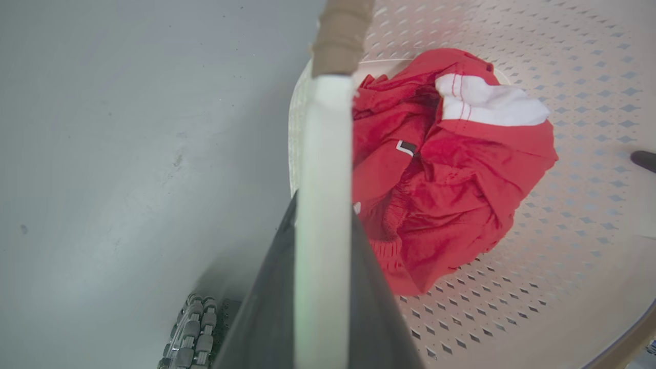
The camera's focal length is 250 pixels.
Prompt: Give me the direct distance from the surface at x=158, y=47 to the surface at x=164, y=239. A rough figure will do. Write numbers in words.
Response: Eleven inches.

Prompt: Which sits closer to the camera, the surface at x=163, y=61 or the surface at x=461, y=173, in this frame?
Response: The surface at x=461, y=173.

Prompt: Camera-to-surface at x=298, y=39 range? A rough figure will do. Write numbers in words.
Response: Sixteen inches.

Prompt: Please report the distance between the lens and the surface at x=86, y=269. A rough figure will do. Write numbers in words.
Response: Fourteen inches.

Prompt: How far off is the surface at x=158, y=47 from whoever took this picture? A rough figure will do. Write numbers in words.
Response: Fourteen inches.

